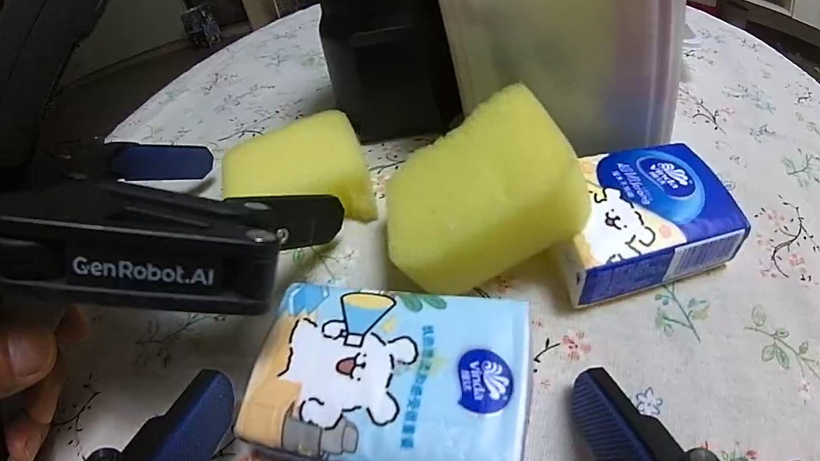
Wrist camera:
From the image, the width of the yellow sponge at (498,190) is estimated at 6 cm.
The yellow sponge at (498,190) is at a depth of 12 cm.
